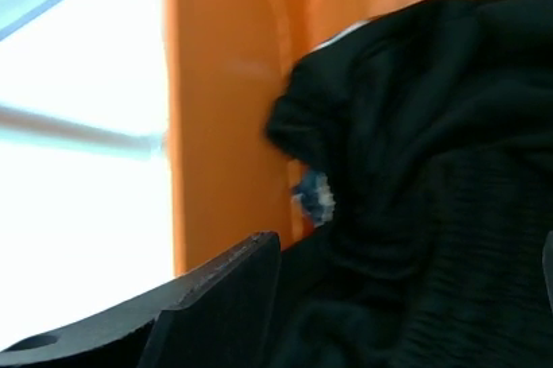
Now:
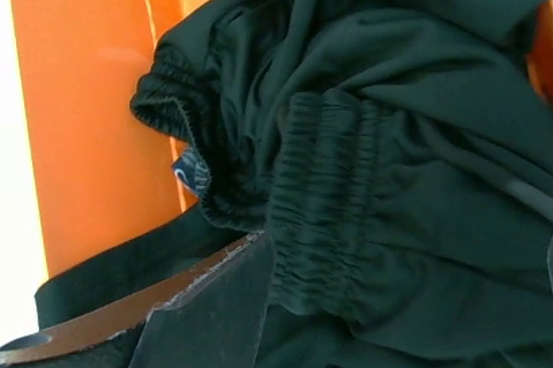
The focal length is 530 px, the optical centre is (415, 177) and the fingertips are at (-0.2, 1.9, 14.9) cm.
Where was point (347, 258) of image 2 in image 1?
[504, 341]
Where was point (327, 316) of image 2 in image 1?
out of view
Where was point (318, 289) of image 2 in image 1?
[467, 366]
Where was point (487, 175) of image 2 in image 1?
out of view
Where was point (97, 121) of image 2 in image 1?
[226, 132]
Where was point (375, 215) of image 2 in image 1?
[541, 300]
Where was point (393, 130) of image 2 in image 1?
out of view
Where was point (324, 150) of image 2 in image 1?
[490, 222]
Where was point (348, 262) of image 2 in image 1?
[506, 345]
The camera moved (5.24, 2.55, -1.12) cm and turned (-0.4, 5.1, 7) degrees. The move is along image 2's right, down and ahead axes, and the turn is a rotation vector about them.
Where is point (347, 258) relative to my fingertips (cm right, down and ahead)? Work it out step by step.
Same point in image 1: (504, 341)
Lens distortion: small
Without the rotation = (504, 341) rotated by (0.4, -5.1, -7) degrees = (475, 326)
Parallax in x = 475 - 347 = 128 px
Pixels from centre = 475 - 415 = 60 px
Depth = (focal length · move right - pixels from centre · move ahead) / parallax = (530 · 5.24 - 60 · (-1.12)) / 128 = (2777.2 - (-67.2)) / 128 = 2844.4 / 128 = 22.2 cm
Right of the camera = (x - centre x) · depth / focal length = (347 - 415) · 22.2 / 530 = -2.8 cm
Down from the camera = (y - centre y) · depth / focal length = (258 - 177) · 22.2 / 530 = 3.4 cm
From the fingertips = (right, down, depth) - fingertips = (-2.8, 3.4, 22.2) - (-0.2, 1.9, 14.9) = (-2.6, 1.5, 7.3) cm
Would the fingertips close on that exact spot? no
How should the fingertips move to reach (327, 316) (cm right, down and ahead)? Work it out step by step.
Same point in image 1: out of view, so can't triangulate
Depth by eye ≈ 23.2 cm
Right of the camera = (x - centre x) · depth / focal length = (327 - 415) · 23.2 / 530 = -3.9 cm
Down from the camera = (y - centre y) · depth / focal length = (316 - 177) · 23.2 / 530 = 6.1 cm
From the fingertips = (right, down, depth) - fingertips = (-3.9, 6.1, 23.2) - (-0.2, 1.9, 14.9) = (-3.7, 4.2, 8.3) cm
Would the fingertips close on that exact spot? no
